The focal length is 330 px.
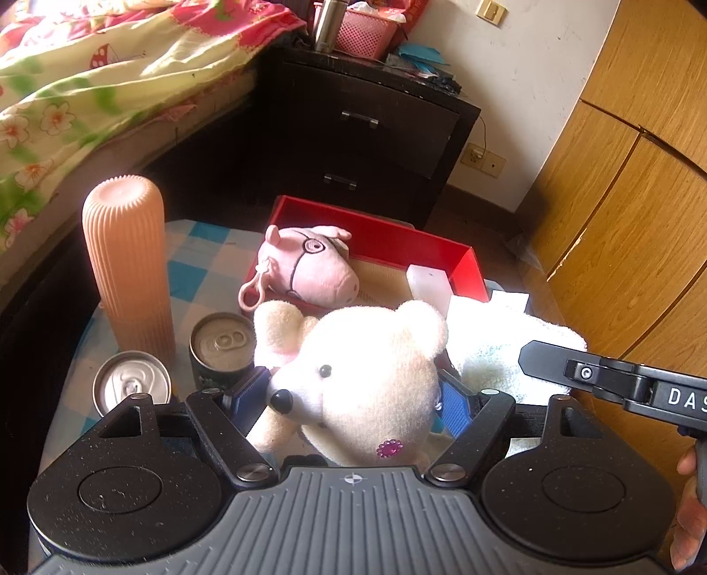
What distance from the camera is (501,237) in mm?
1297

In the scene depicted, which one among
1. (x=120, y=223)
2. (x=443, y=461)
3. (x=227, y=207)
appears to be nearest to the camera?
(x=443, y=461)

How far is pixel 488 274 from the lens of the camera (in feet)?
3.502

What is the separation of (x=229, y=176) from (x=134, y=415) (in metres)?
0.803

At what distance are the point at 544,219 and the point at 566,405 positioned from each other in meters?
1.178

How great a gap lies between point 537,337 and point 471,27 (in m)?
1.171

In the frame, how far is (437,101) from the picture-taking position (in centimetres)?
67.3

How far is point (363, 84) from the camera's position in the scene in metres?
0.663

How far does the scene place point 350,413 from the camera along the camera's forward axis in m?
0.116

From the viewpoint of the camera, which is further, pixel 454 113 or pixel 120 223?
pixel 454 113

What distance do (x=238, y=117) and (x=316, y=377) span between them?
29.94 inches

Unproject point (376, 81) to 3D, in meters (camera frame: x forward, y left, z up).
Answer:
(0.662, -0.056, 0.517)

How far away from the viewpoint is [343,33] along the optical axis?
2.323 feet

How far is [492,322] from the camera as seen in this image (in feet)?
0.579

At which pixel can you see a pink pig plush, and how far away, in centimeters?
(309, 266), 28.7 centimeters

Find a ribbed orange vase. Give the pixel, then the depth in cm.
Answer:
[128,266], 17.5 cm

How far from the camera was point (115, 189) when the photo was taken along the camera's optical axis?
0.520ft

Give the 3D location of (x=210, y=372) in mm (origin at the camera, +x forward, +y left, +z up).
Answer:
(212, 99, -51)

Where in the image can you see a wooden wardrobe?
(628, 186)

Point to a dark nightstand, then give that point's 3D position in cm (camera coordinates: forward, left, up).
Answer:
(367, 128), at (74.1, -3.6, 42.0)

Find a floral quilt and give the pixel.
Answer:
(80, 97)

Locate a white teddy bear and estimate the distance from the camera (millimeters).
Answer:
[376, 376], 120 millimeters

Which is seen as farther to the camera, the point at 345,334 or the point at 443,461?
the point at 345,334
